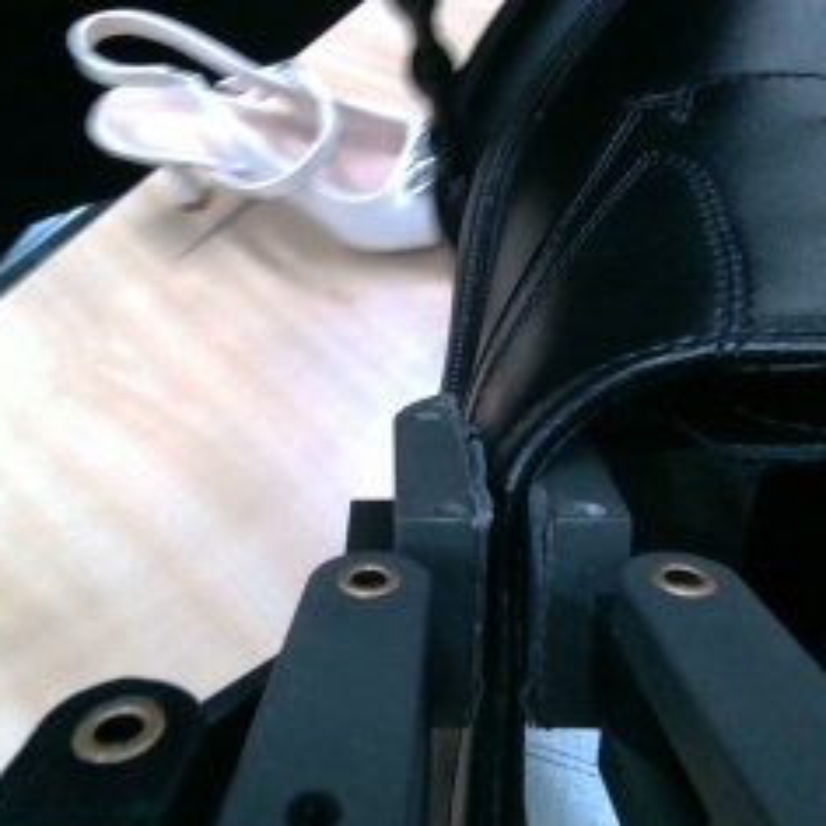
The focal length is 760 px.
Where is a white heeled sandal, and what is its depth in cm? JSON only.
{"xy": [313, 148], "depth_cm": 34.6}
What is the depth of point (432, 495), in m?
0.08
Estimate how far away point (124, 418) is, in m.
0.38
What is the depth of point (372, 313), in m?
0.38
